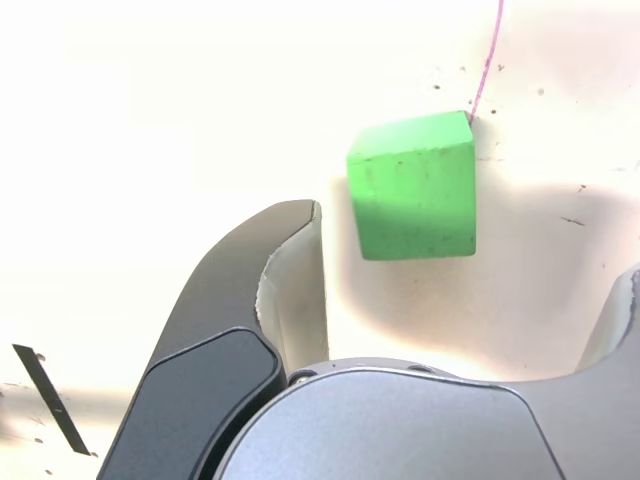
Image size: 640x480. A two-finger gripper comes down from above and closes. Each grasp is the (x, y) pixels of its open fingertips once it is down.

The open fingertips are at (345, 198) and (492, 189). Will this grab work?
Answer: Yes

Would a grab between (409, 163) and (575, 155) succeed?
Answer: No

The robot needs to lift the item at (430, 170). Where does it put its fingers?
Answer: [[336, 185], [500, 166]]

